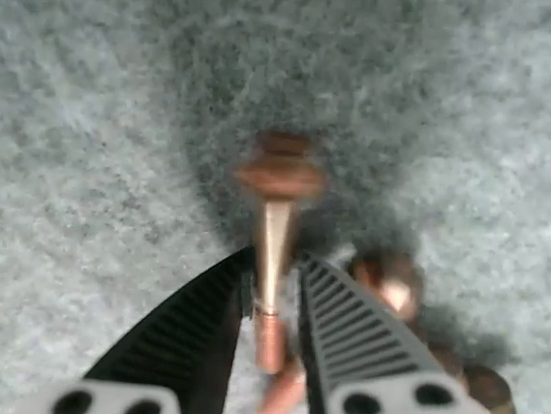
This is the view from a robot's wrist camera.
distance from camera to point (462, 20)? Use a full sentence. In camera coordinates, point (462, 20) has a depth of 9.0 centimeters.
point (486, 86) vs point (150, 264), which is further away
Use a full sentence. As for point (486, 86) and point (150, 264), the farther away is point (150, 264).
From where the camera stands, is point (255, 3) or point (483, 271) closer? Use a full sentence. Checking point (255, 3) against point (483, 271), the one with less depth is point (255, 3).
